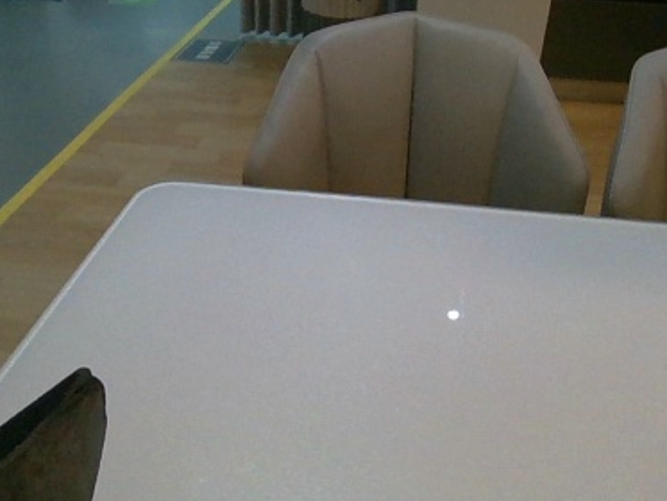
[request] Camera-to-spot at column 290, row 412 range in millimeters? A rough figure will do. Tell me briefly.
[reply] 559mm.
[request] How far is the spot at column 535, row 394 from me, looking through this camera in millimeters? A rough figure will do. Tell me briefly.
[reply] Around 586mm.
[request] Could you estimate how far the spot at column 222, row 335 is from the camera in millimeters? A rough figure will do. Tell me briefly.
[reply] Close to 639mm.
[request] Which is nearest the camera out of the spot at column 598, row 226 and the spot at column 585, row 464? Tell me briefly.
[reply] The spot at column 585, row 464.
[request] So how far away from us is the spot at column 338, row 374 in this picture in millimeters? A rough figure will do. Tell me briefly.
[reply] It's roughly 599mm from the lens.
[request] I'd like the distance from the camera to the spot at column 56, row 371. (in millimeters) A rough figure will do. Tell me briefly.
[reply] 592mm, roughly.
